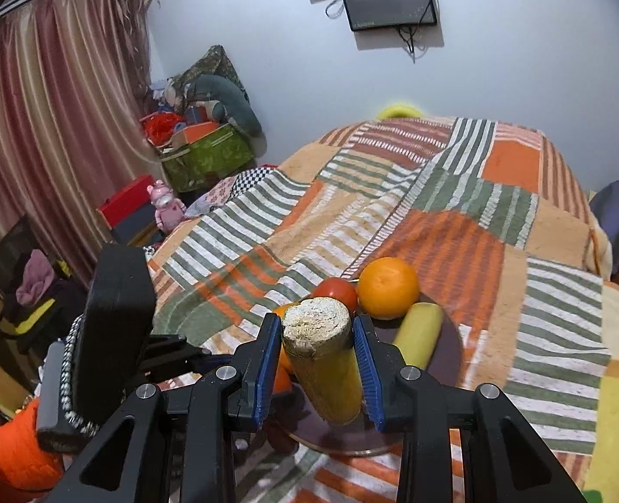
[INFO] the spot at 321,203 depth (from camera): 19 inches.
[INFO] the yellow cylinder at pixel 325,361 depth (from camera): 4 inches.
[INFO] the spot at 162,328 distance to camera: 12 inches.
[INFO] farther of the spot at 126,128 and the spot at 447,48: The spot at 126,128.
